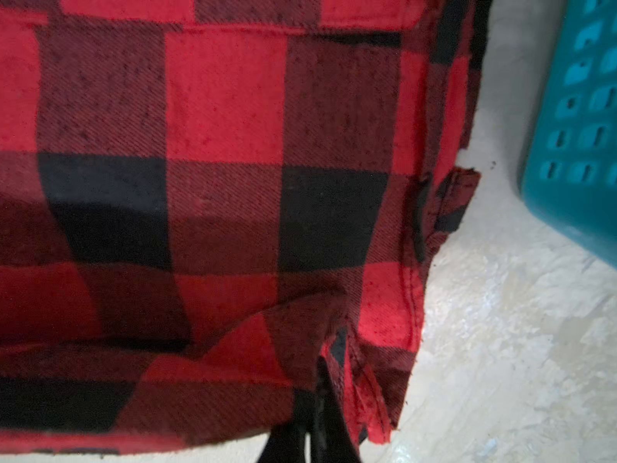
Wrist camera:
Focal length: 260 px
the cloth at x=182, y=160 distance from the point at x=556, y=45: 16 centimeters.
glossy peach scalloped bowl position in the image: Can't see any glossy peach scalloped bowl.
